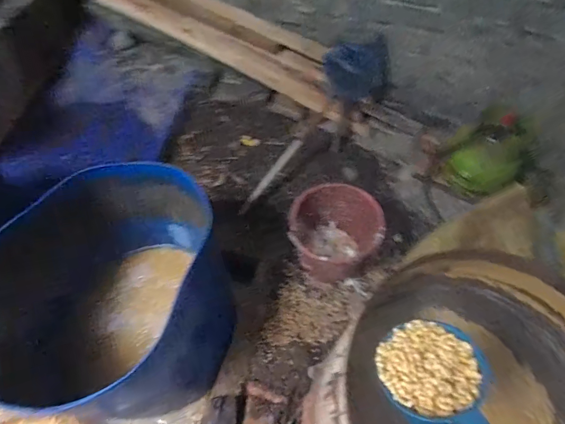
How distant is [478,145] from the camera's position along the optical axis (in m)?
1.494

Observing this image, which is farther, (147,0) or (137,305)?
(147,0)

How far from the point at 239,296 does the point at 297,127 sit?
0.839 m

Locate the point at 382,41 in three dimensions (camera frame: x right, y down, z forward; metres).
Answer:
(0.385, -0.654, 1.478)

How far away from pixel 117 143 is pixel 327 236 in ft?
3.484

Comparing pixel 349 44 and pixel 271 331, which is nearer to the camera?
pixel 271 331

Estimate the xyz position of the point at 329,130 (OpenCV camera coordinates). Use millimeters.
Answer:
(213, -367, 1742)

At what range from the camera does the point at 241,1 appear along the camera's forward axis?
1.619 m

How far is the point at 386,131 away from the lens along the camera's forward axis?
169.4 centimetres

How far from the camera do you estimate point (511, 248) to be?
1.551 meters

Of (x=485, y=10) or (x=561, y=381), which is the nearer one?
(x=561, y=381)

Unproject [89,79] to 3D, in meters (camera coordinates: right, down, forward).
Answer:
(-0.896, -0.615, 1.783)

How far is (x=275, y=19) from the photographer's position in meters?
1.604

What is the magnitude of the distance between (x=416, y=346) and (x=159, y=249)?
103.9cm

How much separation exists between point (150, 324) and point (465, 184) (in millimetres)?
1211

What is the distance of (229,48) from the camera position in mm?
1740

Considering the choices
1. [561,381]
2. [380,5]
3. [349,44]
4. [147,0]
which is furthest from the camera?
[147,0]

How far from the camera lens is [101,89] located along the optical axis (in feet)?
5.919

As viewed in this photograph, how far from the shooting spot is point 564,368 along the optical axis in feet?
2.838

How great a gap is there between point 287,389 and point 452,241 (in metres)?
0.823

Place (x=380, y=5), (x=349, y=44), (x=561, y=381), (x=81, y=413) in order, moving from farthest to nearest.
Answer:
(x=349, y=44) > (x=380, y=5) > (x=81, y=413) > (x=561, y=381)

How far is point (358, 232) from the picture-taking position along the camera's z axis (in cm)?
139.1

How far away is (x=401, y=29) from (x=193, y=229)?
41.43 inches
